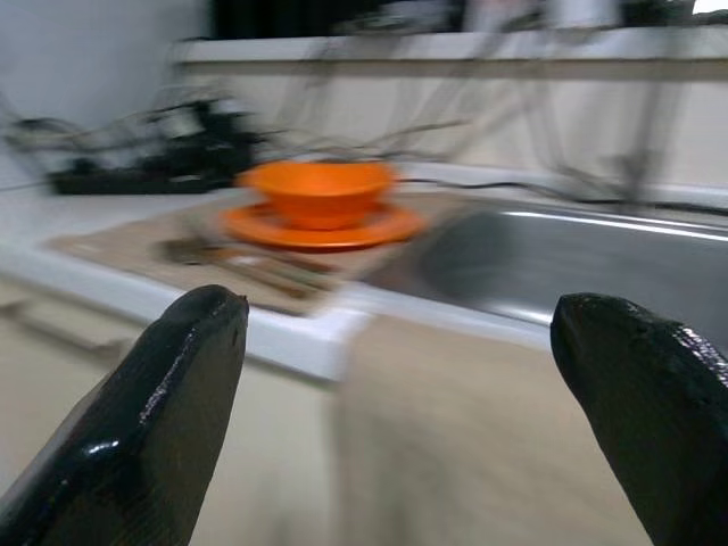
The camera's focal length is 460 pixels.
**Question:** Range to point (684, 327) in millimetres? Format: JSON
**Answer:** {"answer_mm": 73}

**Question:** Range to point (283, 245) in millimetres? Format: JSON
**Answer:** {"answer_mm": 457}

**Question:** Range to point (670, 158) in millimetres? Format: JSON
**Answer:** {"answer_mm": 645}

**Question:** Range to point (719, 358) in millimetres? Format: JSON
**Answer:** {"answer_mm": 67}

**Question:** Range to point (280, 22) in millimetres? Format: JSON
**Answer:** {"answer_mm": 884}

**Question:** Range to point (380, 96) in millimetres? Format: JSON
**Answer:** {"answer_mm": 790}

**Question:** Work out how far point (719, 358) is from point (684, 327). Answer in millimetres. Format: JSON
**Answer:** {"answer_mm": 8}

